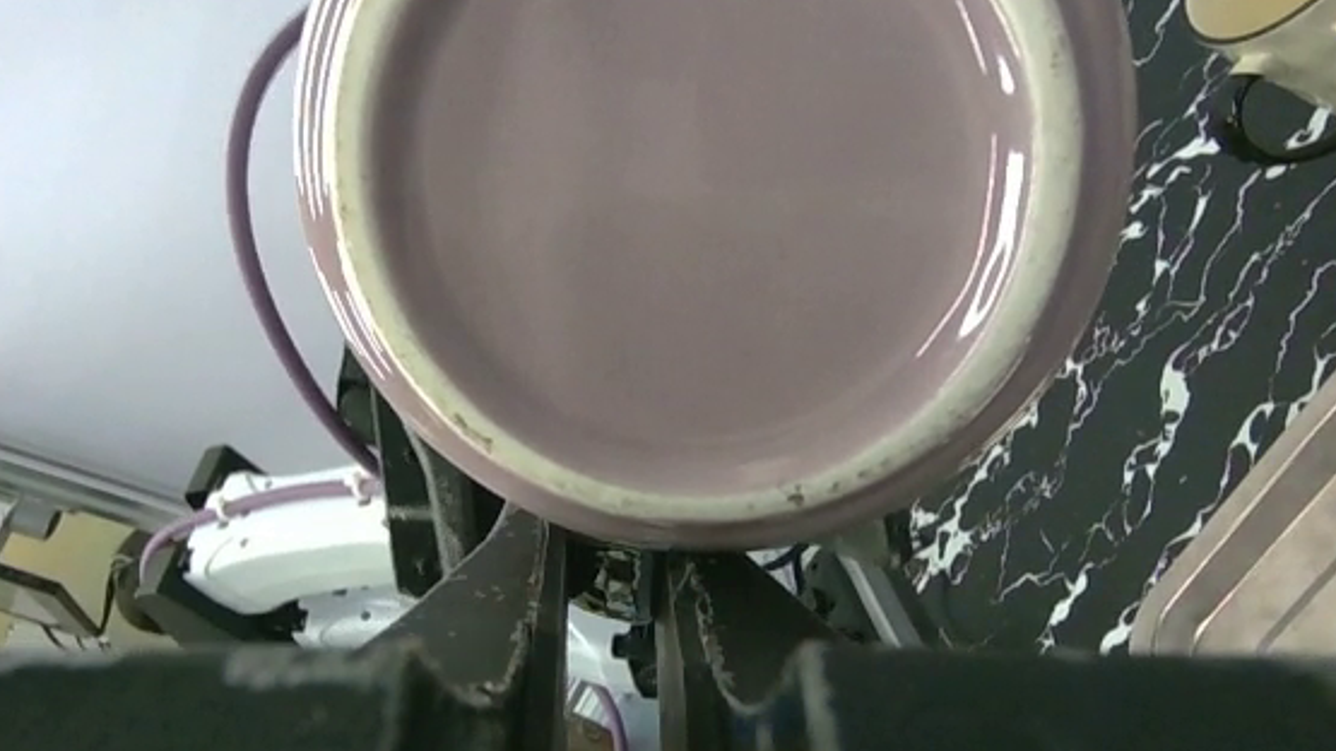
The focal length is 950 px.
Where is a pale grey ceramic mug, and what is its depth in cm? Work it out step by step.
Position in the image: (713, 97)
Edges: (297, 160), (1130, 160)
Size in pixels = 1130 - 297 = 833 px
Physical size ≈ 8.1 cm
Distance = focal length · physical size / size in pixels = 950 · 8.1 / 833 = 9.2 cm
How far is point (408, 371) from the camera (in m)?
0.095
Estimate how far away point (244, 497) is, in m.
0.481
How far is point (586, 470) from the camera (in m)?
0.096
